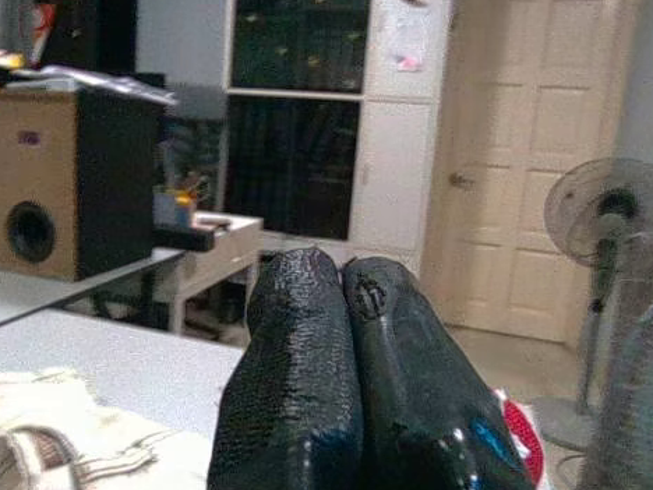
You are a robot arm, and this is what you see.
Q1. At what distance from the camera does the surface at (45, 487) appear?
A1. The picture puts the surface at (45, 487) at a depth of 32.6 cm.

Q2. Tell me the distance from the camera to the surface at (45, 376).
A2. In camera coordinates, the surface at (45, 376) has a depth of 56.5 cm.

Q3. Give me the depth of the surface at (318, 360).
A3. The surface at (318, 360) is at a depth of 6.4 cm.

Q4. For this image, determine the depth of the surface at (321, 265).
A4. The surface at (321, 265) lies at roughly 8.2 cm from the camera.

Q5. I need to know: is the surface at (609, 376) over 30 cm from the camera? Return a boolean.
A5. True

